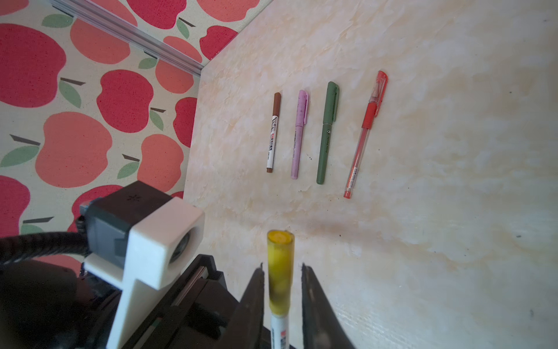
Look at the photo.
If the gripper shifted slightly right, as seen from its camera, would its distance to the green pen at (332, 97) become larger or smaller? smaller
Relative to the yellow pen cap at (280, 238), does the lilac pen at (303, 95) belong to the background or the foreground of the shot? the background
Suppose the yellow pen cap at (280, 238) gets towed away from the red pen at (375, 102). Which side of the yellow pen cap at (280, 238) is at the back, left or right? right
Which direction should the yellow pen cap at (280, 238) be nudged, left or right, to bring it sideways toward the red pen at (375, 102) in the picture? right
